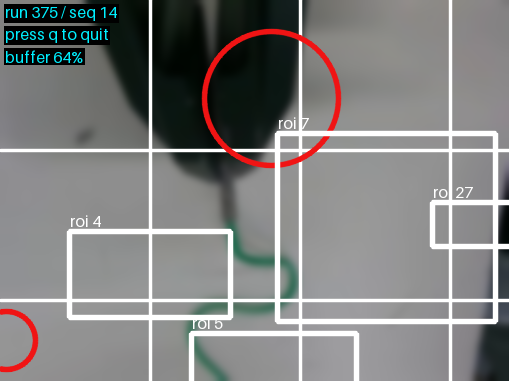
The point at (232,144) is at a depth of seven centimetres.
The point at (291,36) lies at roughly six centimetres from the camera.
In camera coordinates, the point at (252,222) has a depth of thirteen centimetres.
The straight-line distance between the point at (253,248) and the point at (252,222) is one centimetre.
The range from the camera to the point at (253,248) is thirteen centimetres.
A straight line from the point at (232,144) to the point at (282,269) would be eight centimetres long.
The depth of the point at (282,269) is thirteen centimetres.
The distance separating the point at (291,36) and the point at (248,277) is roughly ten centimetres.
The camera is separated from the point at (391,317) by fifteen centimetres.
